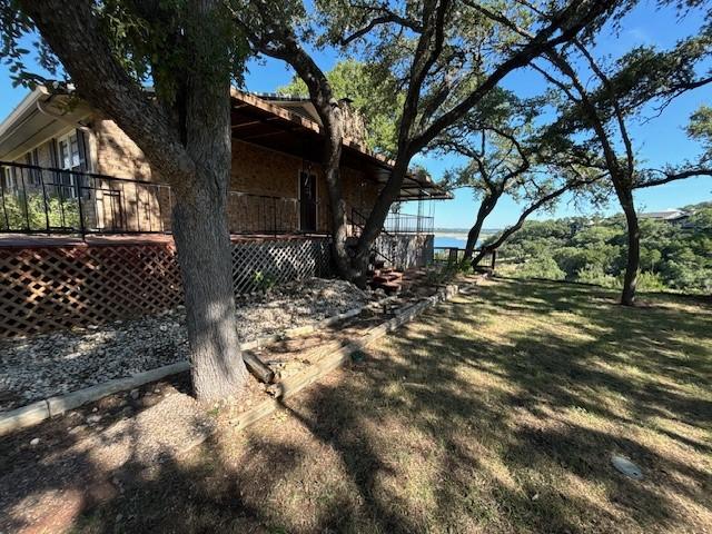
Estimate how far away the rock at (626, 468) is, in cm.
224.8
